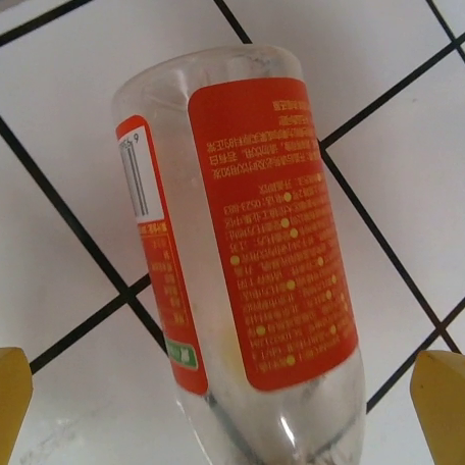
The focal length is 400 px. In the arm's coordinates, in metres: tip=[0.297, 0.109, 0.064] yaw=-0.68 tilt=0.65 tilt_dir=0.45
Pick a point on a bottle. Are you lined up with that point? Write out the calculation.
Bottle: pixel (218, 143)
Spot straight below the gripper: (213, 363)
Offset right in the image ≈ -0.002 m
Offset up in the image ≈ 0.053 m
Image right, in the arm's axes = (cos(yaw), sin(yaw)) = (cos(-0.68), sin(-0.68)) = (0.778, -0.629)
Image up, in the arm's axes = (-sin(yaw), cos(yaw)) = (0.629, 0.778)
Move = offset right × image right + offset up × image up = -0.002 × (0.778, -0.629) + 0.053 × (0.629, 0.778) = (0.032, 0.042) m
Target = tip + move = (0.297, 0.109) + (0.032, 0.042) = (0.329, 0.151) m
Length of the move = √(0.032² + 0.042²) = 0.053 m
Lined up (within 0.02 m)? 0.053 ≥ 0.02, so no
